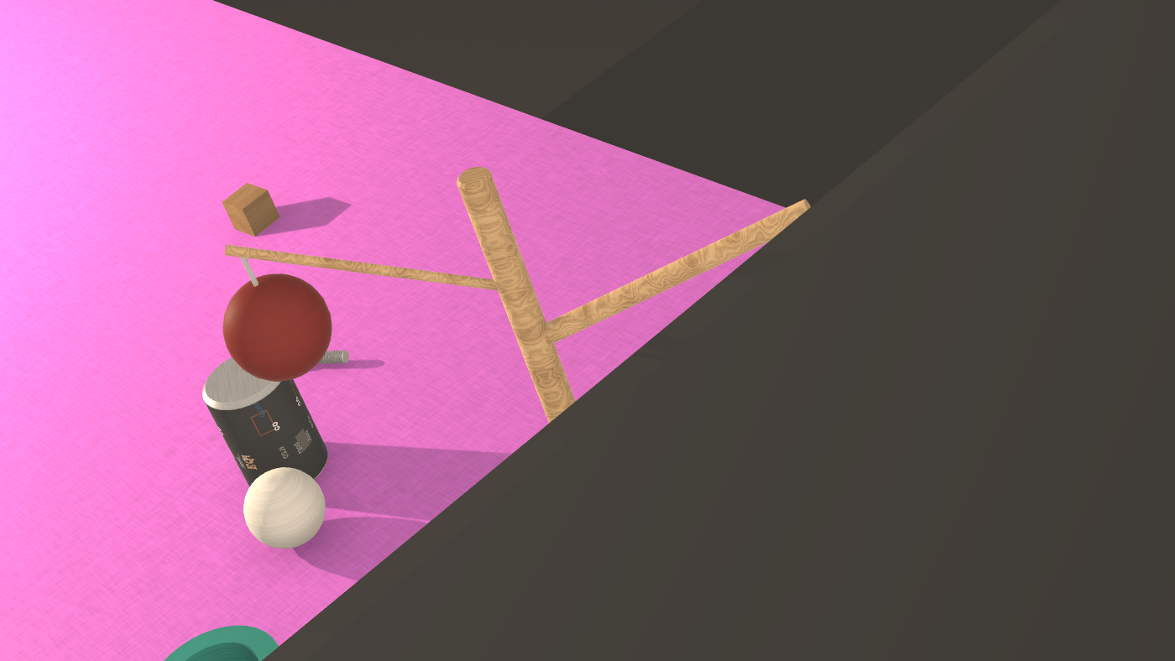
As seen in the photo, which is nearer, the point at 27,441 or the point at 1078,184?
the point at 1078,184

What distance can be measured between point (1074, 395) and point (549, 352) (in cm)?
37.2

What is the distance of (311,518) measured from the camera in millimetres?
1552

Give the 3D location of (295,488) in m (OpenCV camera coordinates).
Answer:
(-0.237, 0.128, 1.548)

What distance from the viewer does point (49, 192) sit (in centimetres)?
219.0

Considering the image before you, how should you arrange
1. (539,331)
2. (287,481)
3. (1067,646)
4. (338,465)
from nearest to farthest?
(539,331)
(1067,646)
(287,481)
(338,465)

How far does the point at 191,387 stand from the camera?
180.6 cm

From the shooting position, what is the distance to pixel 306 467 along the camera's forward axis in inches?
64.15

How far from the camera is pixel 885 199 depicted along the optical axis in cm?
109.3

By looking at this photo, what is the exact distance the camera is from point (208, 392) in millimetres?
1596

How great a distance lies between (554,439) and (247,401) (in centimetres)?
64.4

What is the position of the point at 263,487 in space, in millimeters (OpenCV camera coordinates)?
(-262, 128, 1548)

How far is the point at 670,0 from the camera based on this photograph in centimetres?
372.0

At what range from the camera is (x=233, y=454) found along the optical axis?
5.326ft

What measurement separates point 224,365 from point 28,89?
958mm

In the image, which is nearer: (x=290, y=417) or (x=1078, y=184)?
(x=1078, y=184)

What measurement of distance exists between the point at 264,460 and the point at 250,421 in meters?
0.044
